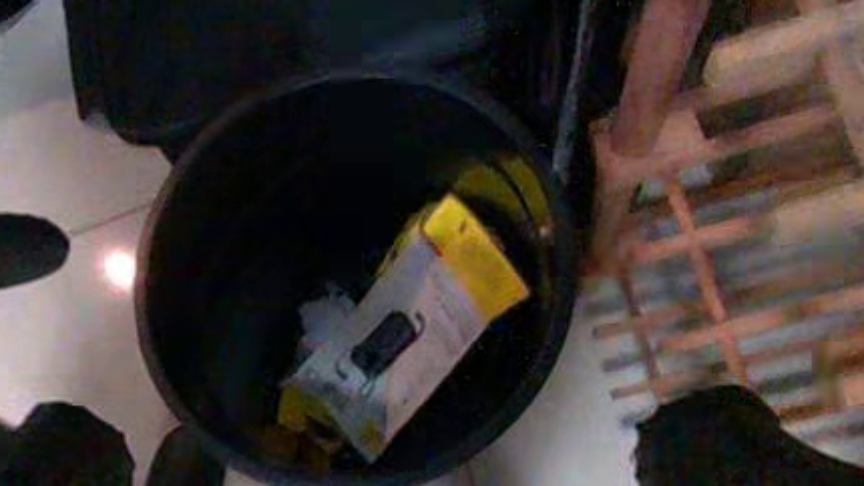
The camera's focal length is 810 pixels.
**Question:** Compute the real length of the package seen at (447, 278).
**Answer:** 18.4 centimeters

